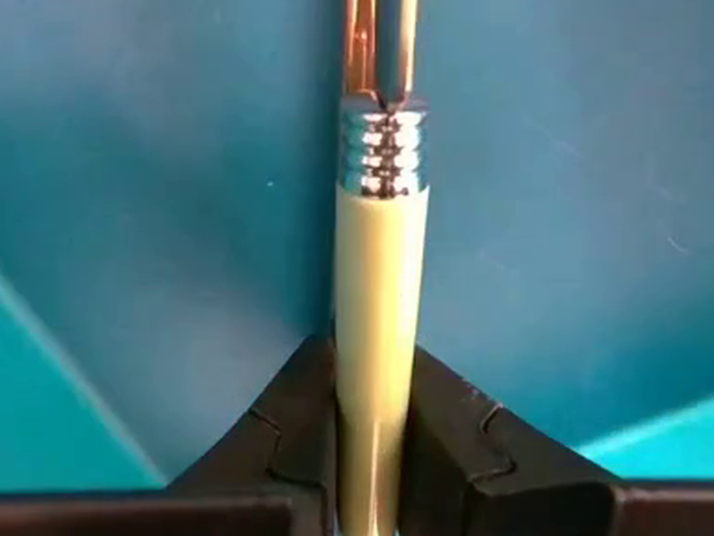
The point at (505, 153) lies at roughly 10.1 cm from the camera.
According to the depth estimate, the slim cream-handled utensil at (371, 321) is 7.4 cm from the camera.
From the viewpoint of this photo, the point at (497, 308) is 11.6 cm away.
